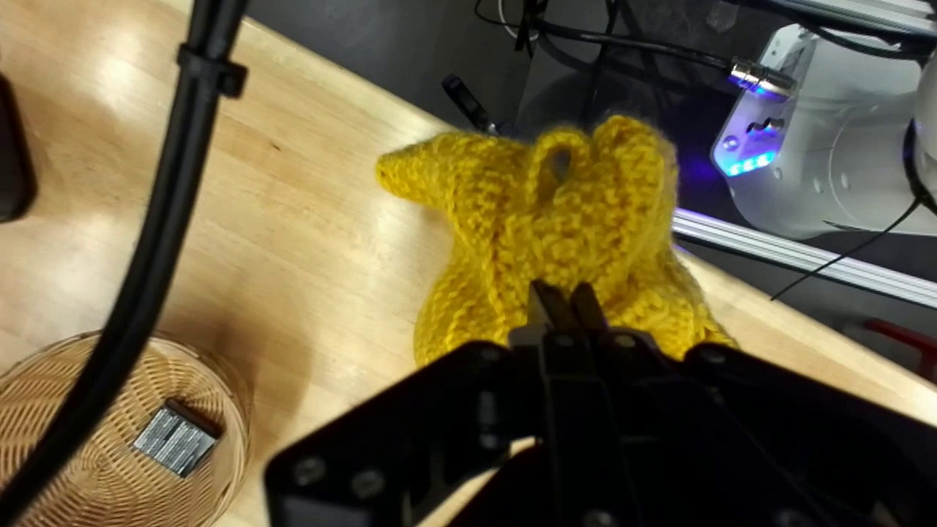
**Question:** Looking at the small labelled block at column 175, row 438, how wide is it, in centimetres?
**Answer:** 4.6

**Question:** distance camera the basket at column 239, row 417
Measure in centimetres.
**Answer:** 34.4

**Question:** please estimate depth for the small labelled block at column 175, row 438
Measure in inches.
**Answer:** 15.1

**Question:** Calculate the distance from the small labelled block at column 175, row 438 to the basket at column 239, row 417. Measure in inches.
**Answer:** 3.1

